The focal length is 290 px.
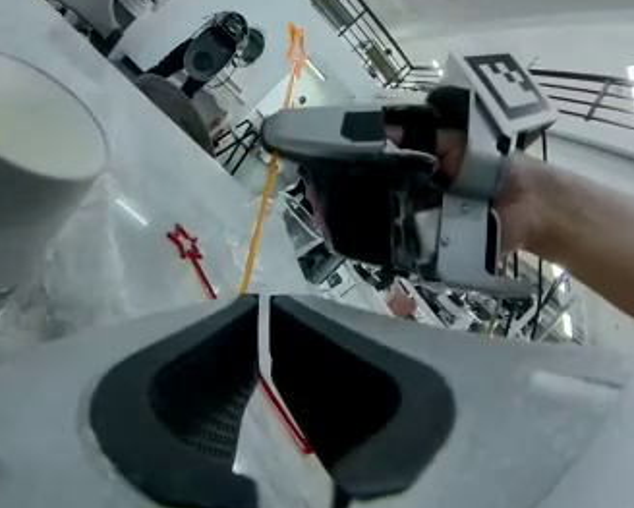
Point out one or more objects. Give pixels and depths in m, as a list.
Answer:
- cup (0,174): 0.060 m

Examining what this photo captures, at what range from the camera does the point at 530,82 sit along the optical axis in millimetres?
161

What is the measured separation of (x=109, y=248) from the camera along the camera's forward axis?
19.6 centimetres

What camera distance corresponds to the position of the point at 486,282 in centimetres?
16.2

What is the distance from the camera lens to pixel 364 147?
0.16 m

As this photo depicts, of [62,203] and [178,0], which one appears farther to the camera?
[178,0]

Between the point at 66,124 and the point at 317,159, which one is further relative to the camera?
the point at 317,159

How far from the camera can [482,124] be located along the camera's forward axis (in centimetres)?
14.6

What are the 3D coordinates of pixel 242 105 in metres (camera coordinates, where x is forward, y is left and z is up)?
(3.069, 0.867, 1.746)

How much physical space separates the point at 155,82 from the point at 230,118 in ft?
7.93

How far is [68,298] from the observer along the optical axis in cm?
14.6

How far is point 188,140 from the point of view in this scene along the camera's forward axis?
0.51 metres

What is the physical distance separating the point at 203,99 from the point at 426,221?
352.5 centimetres

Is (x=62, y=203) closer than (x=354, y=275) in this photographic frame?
Yes

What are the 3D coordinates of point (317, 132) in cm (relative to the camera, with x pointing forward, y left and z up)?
(16.2, -0.2, 7.0)

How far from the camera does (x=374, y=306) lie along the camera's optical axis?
3.65 m

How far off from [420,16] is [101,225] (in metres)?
8.98

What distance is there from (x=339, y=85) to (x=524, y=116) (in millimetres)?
5897
